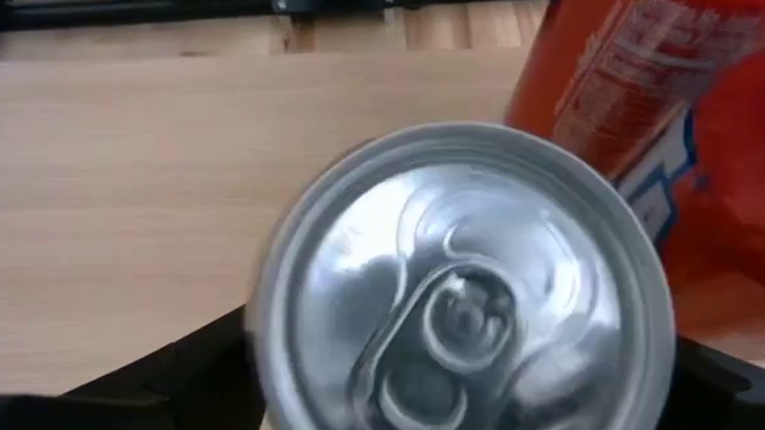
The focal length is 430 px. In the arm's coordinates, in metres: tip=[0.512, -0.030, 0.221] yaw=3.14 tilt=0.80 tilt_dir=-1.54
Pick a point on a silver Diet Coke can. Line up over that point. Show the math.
Silver Diet Coke can: pixel (462, 293)
Going straight down, the gripper lands at: (421, 303)
Offset right in the picture ~ 0.004 m
Offset up in the picture ~ -0.010 m (measured in the arm's xy plane; from this camera angle, the point appears above the landing spot)
Picture right, in the arm's axes = (cos(yaw), sin(yaw)) = (cos(3.14), sin(3.14)) = (-1.000, 0.002)
Picture up, in the arm's axes = (-sin(yaw), cos(yaw)) = (-0.002, -1.000)
Move = offset right * picture right + offset up * picture up = 0.004 * (-1.000, 0.002) + (-0.010) * (-0.002, -1.000) = (-0.004, 0.010) m
Target = tip + move = (0.512, -0.030) + (-0.004, 0.010) = (0.508, -0.020) m
Distance to move = sqrt((-0.004)**2 + 0.010**2) = 0.011 m
Lined up before the move (within 0.02 m)? 0.011 < 0.02, so yes
